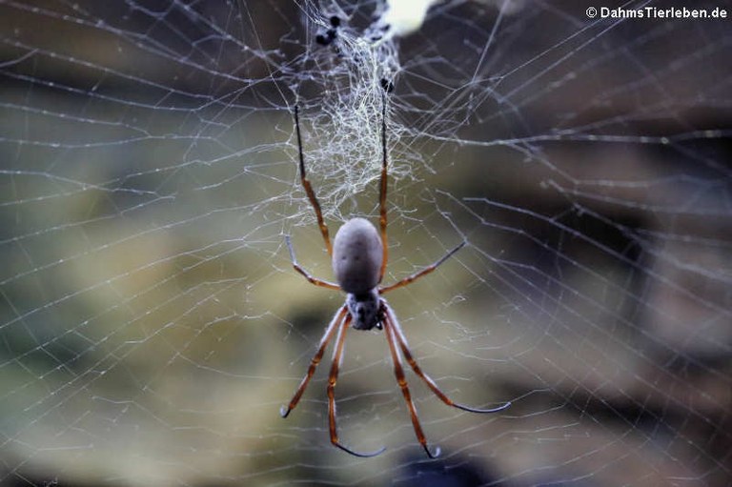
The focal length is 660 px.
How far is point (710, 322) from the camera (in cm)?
22.5
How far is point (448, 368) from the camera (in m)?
0.27
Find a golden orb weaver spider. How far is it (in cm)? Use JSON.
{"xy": [363, 303], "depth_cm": 20.2}
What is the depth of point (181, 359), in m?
0.26
